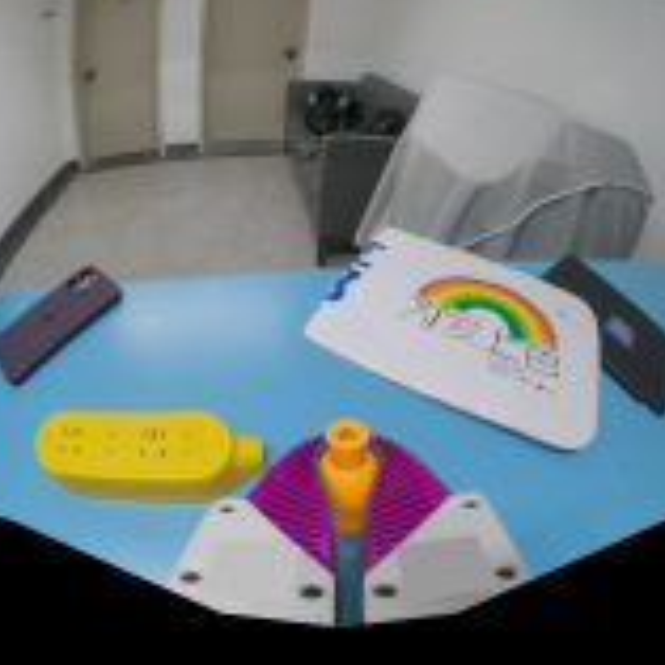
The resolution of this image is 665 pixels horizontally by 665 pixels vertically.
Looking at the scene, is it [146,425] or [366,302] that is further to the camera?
[366,302]

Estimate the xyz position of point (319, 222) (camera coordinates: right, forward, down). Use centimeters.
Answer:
(-6.1, 168.0, -51.2)

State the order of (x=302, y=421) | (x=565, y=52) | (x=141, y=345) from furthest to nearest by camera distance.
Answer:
(x=565, y=52) > (x=141, y=345) > (x=302, y=421)

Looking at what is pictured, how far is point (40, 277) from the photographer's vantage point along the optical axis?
1.57 metres

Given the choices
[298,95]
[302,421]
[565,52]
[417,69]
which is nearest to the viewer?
[302,421]

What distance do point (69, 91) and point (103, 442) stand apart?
143.53 inches

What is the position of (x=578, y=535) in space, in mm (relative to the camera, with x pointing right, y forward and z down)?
(193, 210, 172)

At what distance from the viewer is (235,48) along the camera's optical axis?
2.47 m

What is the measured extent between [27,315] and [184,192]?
2.37 meters

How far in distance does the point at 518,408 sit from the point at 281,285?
0.866ft

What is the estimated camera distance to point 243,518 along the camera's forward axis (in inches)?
3.57

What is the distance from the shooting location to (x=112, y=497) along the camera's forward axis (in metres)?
0.21

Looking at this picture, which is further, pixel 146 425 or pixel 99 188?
pixel 99 188

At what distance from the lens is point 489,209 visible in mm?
683

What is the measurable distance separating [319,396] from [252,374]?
0.196 feet

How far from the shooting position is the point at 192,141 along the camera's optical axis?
114.26 inches

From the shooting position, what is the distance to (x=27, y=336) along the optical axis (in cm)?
27.6

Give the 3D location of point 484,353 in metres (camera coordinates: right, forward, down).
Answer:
(0.143, 0.328, 0.022)

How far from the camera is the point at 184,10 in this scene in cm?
201.9

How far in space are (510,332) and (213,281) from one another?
0.32 metres

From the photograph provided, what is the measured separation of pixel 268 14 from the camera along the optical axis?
230.6 cm

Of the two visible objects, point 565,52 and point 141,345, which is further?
point 565,52

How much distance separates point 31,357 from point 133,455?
173mm
